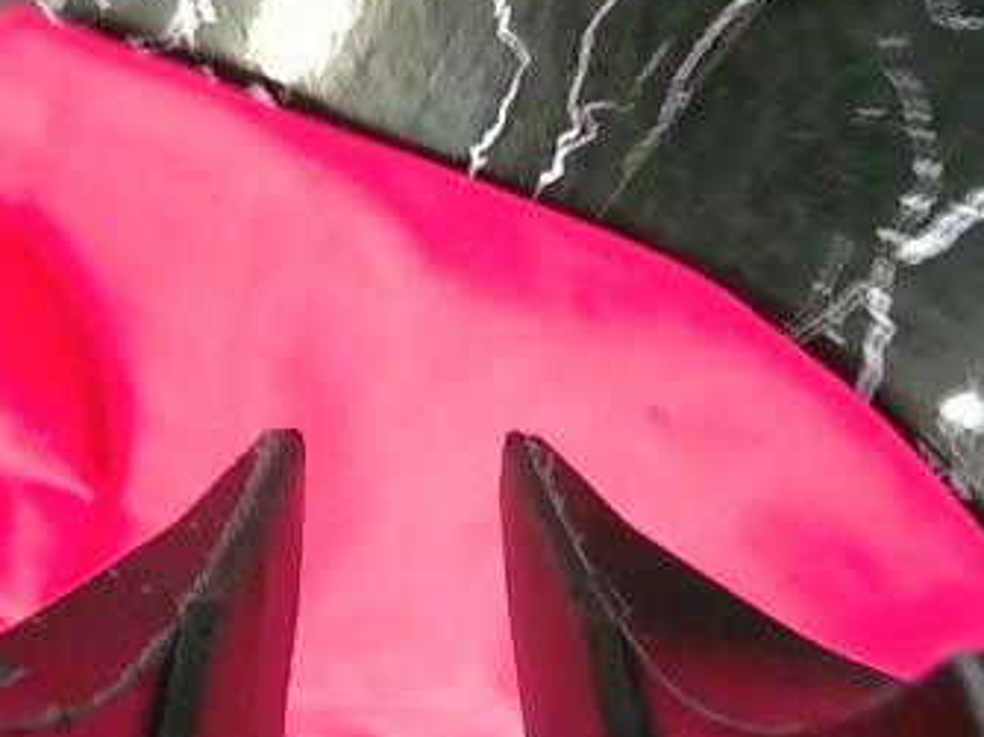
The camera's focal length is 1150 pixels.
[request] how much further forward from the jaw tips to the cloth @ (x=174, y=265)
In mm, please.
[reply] 68 mm
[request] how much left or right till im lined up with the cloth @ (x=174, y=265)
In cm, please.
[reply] Left by 4.4 cm
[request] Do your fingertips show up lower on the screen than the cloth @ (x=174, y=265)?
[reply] Yes
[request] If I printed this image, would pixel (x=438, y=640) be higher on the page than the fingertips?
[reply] No
